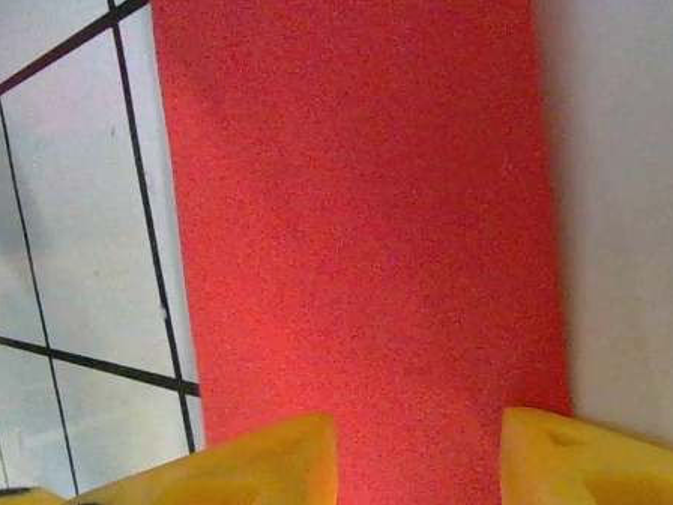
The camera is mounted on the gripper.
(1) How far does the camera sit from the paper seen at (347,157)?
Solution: 103 mm, roughly.
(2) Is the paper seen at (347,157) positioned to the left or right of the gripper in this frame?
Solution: Left, no doubt.
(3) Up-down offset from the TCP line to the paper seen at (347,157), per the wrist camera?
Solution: A correction of 37 mm up.
